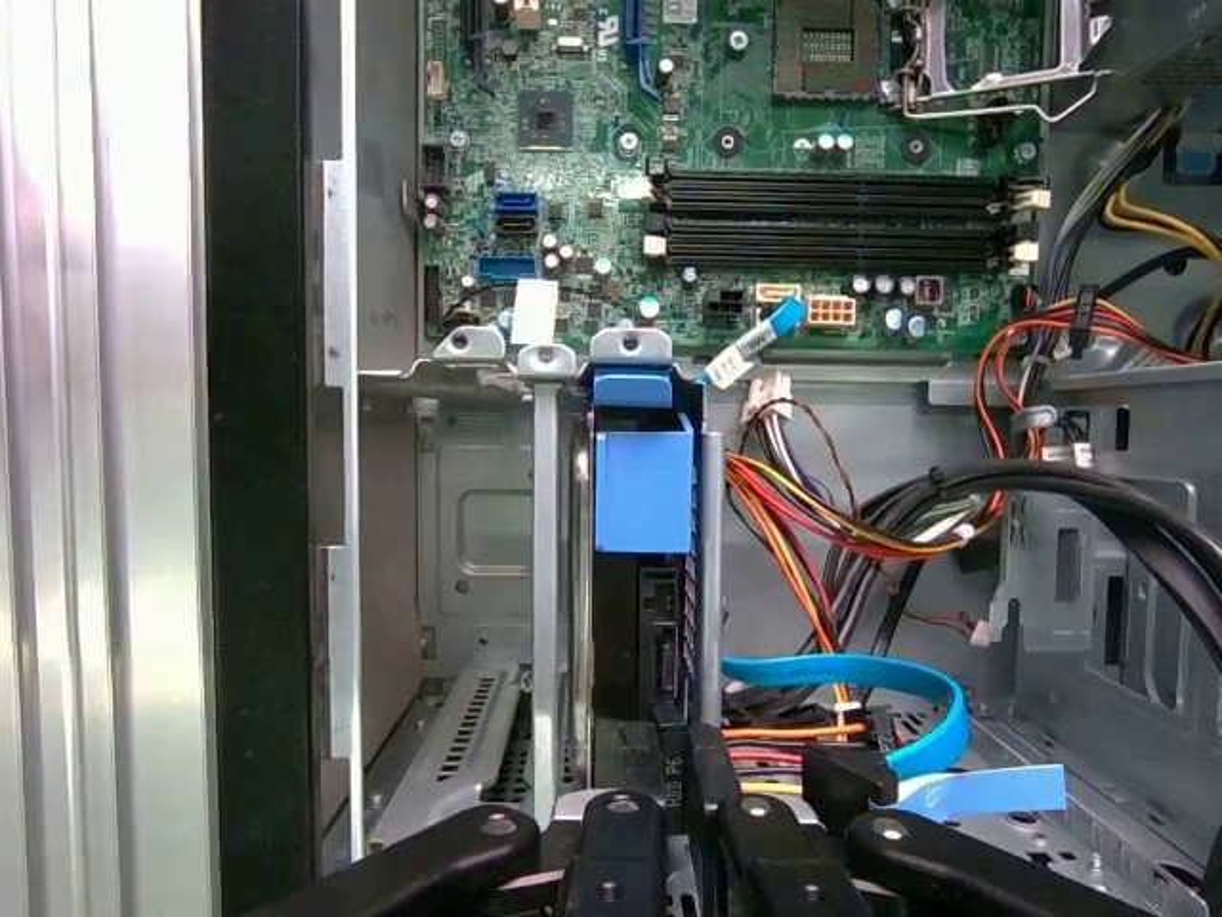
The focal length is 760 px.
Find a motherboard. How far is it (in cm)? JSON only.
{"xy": [697, 163], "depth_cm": 29.6}
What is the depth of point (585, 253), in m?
0.30
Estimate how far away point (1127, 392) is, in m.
0.25
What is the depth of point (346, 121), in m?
0.15
